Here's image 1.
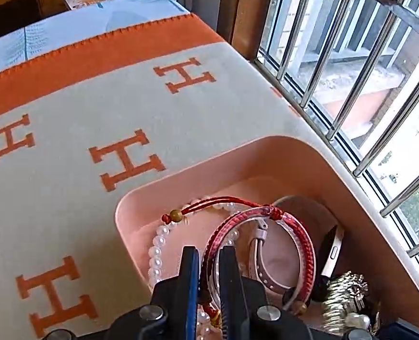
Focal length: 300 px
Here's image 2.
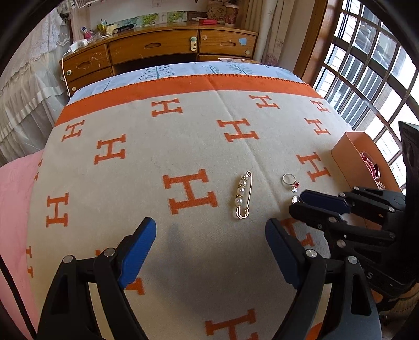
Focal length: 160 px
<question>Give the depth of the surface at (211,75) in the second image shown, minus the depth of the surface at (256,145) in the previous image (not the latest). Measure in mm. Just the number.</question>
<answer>117</answer>
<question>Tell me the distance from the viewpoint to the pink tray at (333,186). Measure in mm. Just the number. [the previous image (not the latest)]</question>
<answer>174</answer>
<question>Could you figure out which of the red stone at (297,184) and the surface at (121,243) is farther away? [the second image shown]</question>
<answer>red stone at (297,184)</answer>
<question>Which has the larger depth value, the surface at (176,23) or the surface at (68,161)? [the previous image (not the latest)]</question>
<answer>surface at (176,23)</answer>
